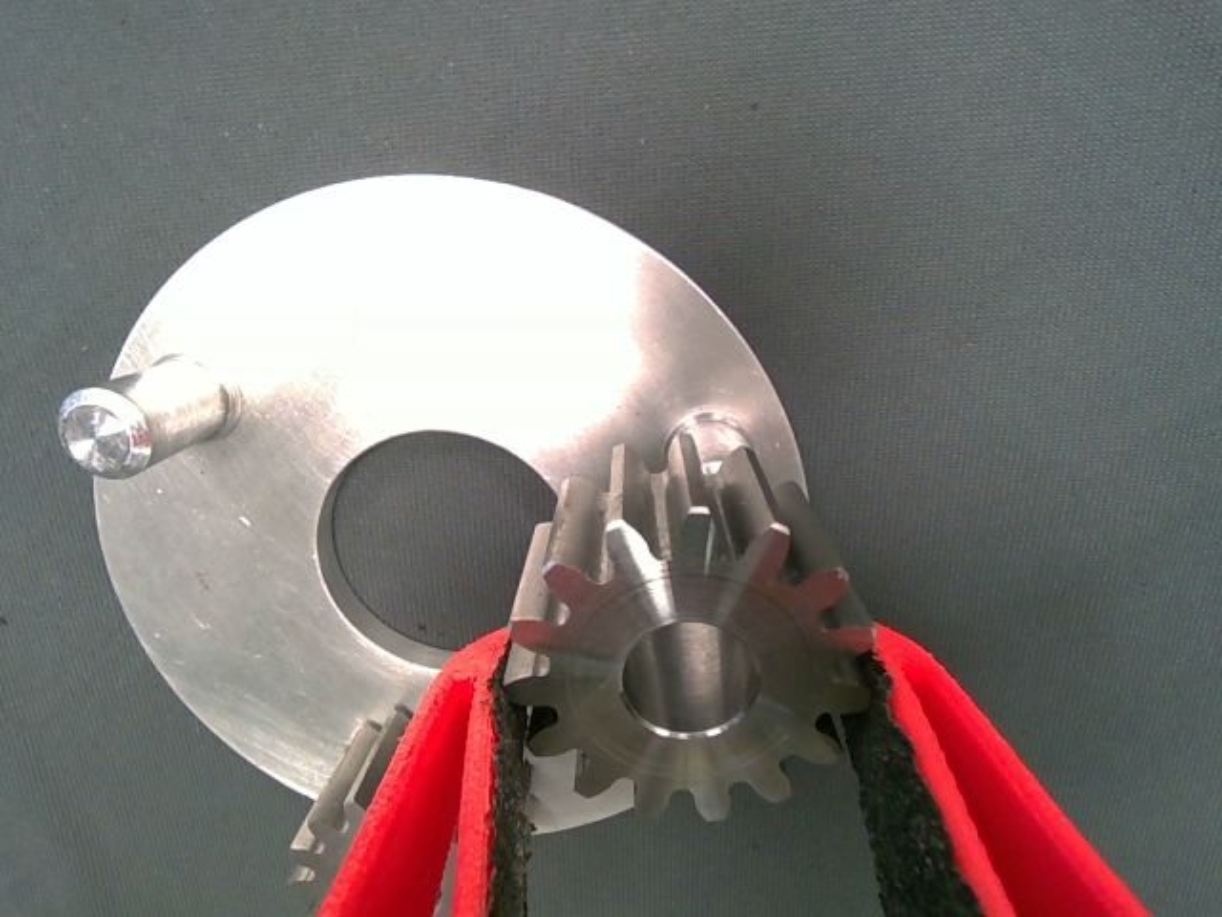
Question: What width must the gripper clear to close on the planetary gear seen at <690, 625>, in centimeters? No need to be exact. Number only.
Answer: 4

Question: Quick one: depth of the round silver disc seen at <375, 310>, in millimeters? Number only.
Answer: 126

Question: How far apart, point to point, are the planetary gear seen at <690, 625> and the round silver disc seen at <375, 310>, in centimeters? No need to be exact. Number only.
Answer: 8

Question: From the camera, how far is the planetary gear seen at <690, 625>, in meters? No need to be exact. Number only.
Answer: 0.09

